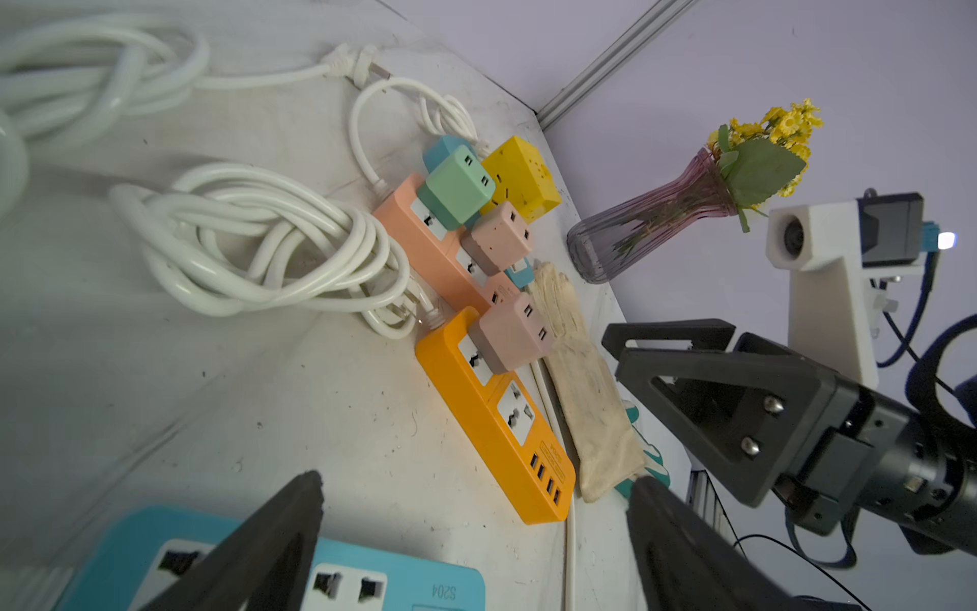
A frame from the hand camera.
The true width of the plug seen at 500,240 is 51 mm.
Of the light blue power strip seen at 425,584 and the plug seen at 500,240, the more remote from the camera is the plug.
